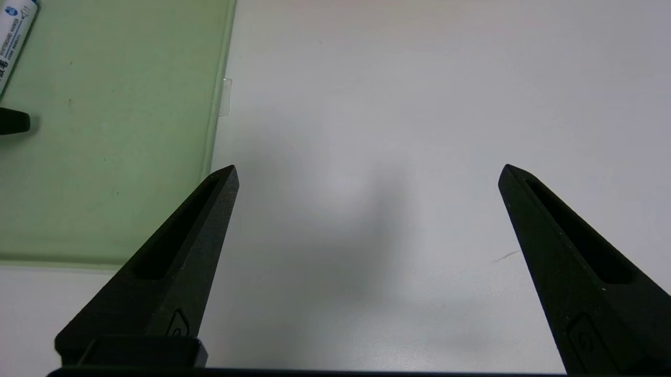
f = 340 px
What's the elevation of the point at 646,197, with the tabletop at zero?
Its height is 0 mm.
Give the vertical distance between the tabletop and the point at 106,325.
Its height is 155 mm.
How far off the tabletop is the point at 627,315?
It's 157 mm up.
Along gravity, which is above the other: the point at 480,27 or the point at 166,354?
The point at 166,354 is higher.
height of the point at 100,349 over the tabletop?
Its height is 159 mm.
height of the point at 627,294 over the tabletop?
It's 154 mm up.
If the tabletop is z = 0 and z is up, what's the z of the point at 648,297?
Its height is 154 mm.
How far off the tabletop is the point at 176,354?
Its height is 160 mm.
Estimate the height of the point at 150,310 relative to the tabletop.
It's 153 mm up.
